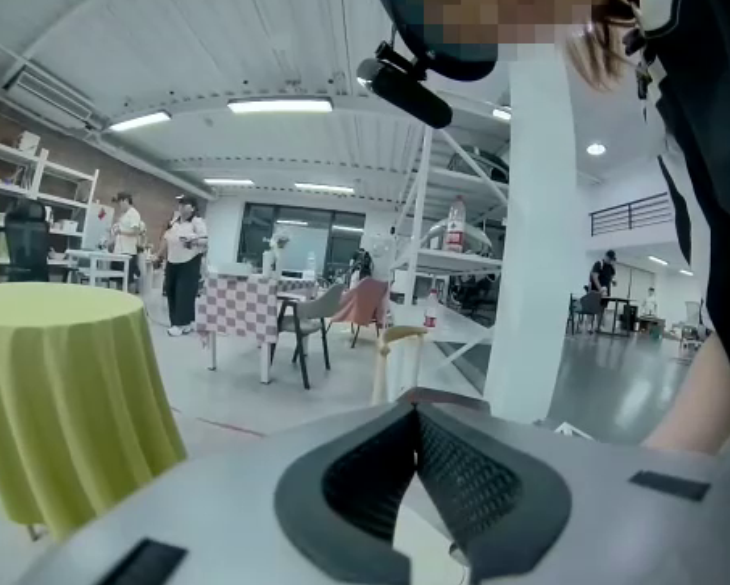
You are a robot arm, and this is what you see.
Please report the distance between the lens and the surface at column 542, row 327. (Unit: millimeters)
approximately 868mm
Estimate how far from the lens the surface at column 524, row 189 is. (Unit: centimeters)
approximately 90.1cm
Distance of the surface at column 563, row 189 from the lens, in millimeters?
approximately 806mm
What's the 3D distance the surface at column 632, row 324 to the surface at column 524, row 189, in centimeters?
approximately 660.4cm
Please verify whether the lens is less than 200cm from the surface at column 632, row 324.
no
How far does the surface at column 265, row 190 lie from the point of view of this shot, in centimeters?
approximately 484.4cm
